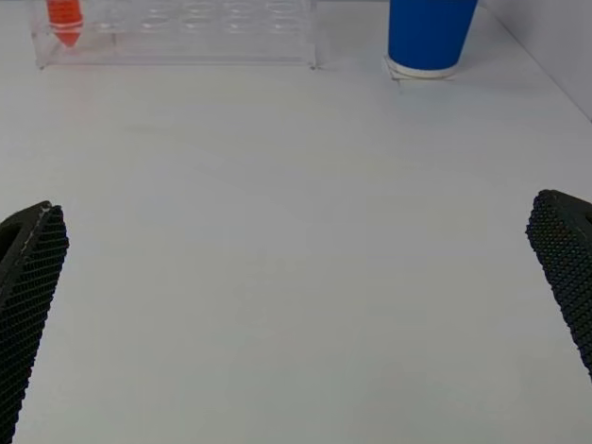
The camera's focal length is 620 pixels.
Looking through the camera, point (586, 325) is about 0.107 metres away.
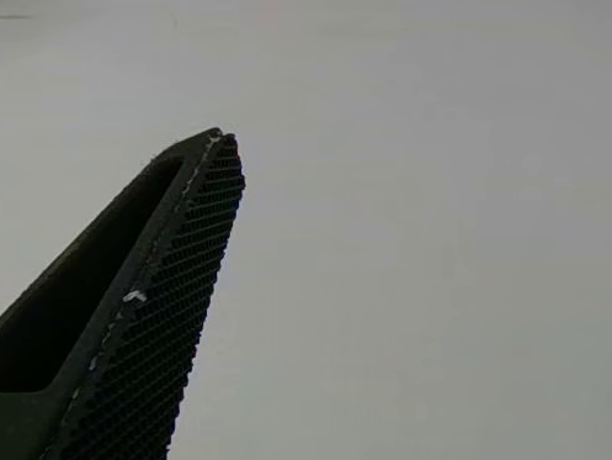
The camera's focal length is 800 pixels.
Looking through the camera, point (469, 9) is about 0.439 metres away.
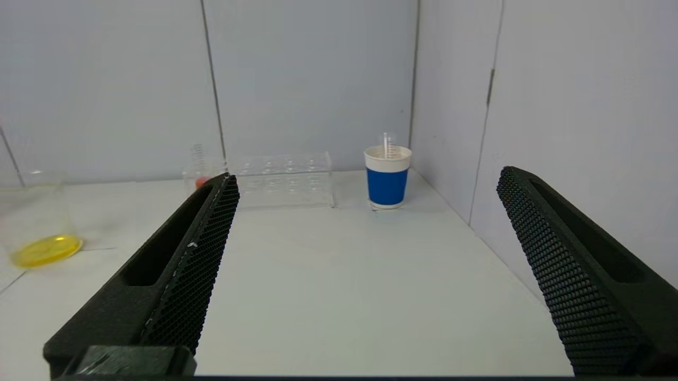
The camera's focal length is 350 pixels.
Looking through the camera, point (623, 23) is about 0.256 metres away.
